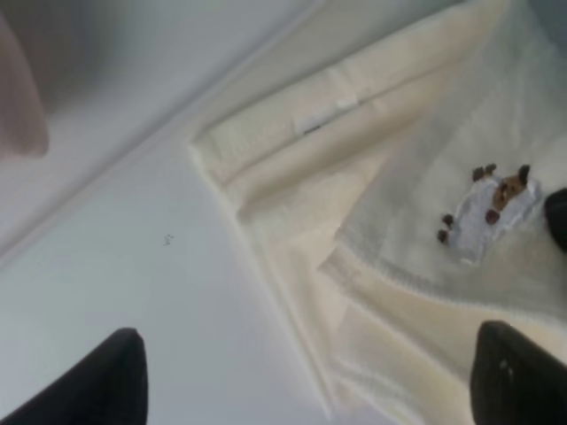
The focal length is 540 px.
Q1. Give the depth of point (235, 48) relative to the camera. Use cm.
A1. Roughly 21.7 centimeters.

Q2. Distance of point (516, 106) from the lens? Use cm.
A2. It's 22.5 centimeters away.

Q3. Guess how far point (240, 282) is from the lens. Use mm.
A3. Point (240, 282) sits about 231 millimeters away.

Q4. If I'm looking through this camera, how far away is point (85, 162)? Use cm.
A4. It's 21.1 centimeters away.

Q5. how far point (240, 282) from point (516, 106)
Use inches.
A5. Close to 5.4 inches.

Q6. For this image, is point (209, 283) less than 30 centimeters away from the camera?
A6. Yes.

